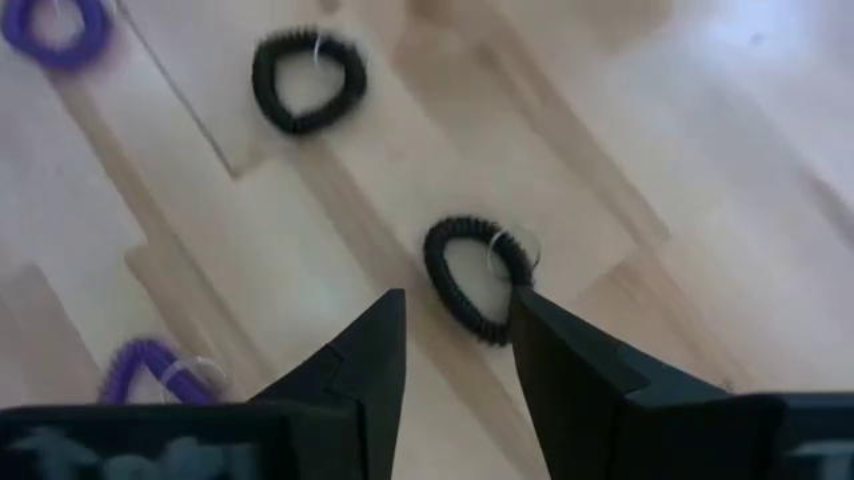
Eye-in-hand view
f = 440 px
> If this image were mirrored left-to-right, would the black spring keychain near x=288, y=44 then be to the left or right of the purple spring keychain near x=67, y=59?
Left.
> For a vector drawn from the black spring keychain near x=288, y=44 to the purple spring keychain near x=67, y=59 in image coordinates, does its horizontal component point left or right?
Left.
